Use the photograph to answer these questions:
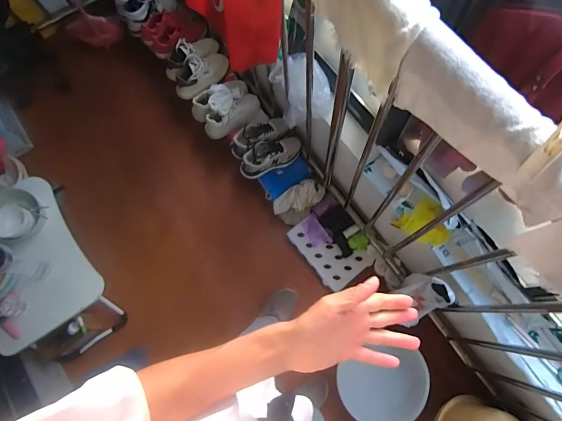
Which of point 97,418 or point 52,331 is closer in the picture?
point 97,418

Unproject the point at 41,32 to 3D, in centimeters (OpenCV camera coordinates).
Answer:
(-114.0, -85.8, 174.8)

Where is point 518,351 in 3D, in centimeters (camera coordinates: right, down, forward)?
(69.2, 41.1, 96.2)

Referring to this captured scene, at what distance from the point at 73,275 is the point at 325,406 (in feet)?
3.482

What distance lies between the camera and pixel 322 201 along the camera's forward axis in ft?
4.779

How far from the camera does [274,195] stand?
59.78 inches

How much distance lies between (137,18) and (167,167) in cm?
68.3

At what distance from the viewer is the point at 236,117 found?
1523 millimetres

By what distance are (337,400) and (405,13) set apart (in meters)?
1.279

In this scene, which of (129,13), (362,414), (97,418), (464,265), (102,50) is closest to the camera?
(97,418)

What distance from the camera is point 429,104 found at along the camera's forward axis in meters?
0.563

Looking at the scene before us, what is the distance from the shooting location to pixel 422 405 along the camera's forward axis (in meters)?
1.197

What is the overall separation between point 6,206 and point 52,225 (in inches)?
6.14

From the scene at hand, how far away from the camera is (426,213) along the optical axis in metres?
1.049

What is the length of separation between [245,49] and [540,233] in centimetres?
81.3

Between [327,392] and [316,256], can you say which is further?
[316,256]

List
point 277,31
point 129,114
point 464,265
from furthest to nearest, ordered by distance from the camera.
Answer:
point 129,114 > point 277,31 > point 464,265

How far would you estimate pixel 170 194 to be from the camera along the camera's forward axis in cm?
179.4

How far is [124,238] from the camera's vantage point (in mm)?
1786

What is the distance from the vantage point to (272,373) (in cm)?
41.3

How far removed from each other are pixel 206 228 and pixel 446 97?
52.89 inches

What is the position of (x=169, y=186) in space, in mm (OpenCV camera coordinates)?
(-561, -124, 1805)

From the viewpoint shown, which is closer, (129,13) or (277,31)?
(277,31)
